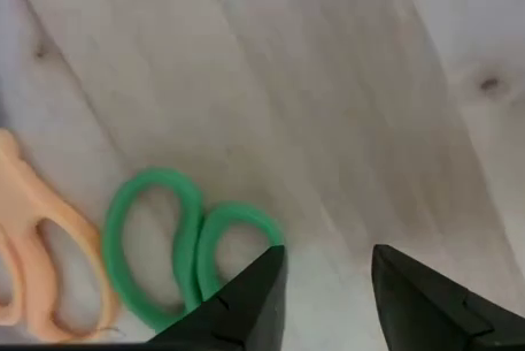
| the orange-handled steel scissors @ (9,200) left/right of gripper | left |
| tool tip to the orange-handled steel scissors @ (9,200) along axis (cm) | 1.3 |
